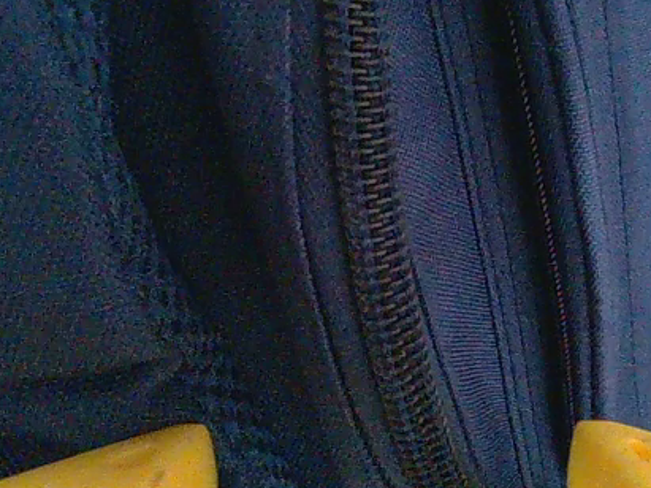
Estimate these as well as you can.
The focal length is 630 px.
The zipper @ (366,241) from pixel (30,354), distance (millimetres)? The distance is about 46 millimetres.
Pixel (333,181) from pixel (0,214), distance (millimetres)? The distance is about 42 millimetres.
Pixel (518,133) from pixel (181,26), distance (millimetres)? The distance is about 62 millimetres.
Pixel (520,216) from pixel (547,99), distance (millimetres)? The distance is about 22 millimetres.
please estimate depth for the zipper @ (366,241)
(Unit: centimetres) The camera is 9.1 centimetres from the zipper @ (366,241).
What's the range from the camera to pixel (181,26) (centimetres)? I'd say 8.2 centimetres.
